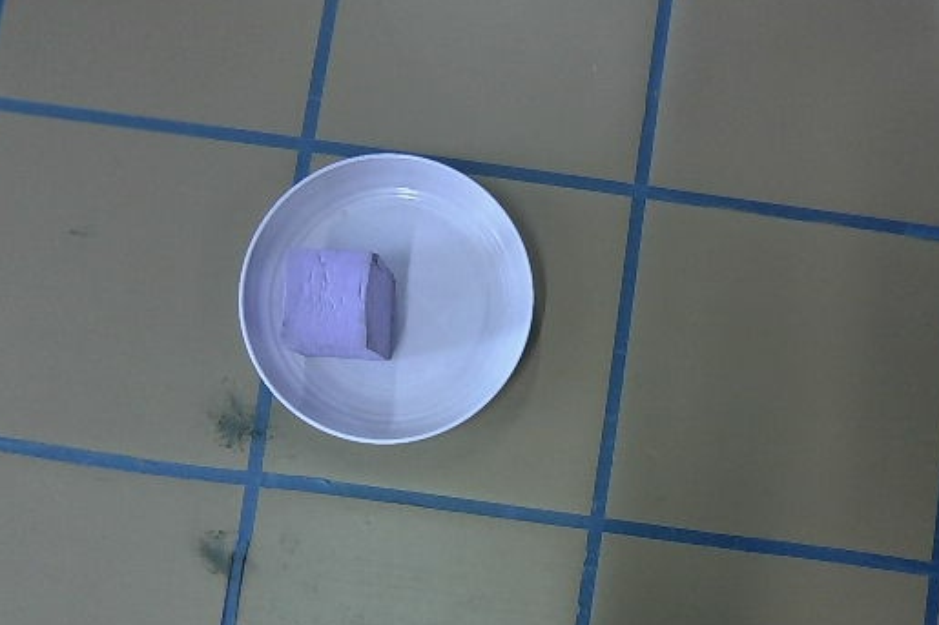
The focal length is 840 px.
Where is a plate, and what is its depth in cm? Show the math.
Position in the image: (438, 230)
Edges: (239, 298), (533, 298)
Size in the image = 533 − 239 = 294 px
Real size ≈ 19.9 cm
Distance = focal length × real size ÷ size in the image = 840 × 19.9 ÷ 294 = 56.9 cm
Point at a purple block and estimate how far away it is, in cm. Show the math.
Position in the image: (341, 290)
Edges: (284, 301), (394, 306)
Size in the image = √((394 − 284)² + (306 − 301)²) = 110 px
Real size ≈ 7.2 cm
Distance = focal length × real size ÷ size in the image = 840 × 7.2 ÷ 110 = 55.0 cm
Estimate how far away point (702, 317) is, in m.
0.600
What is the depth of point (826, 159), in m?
0.609
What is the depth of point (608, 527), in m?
0.589
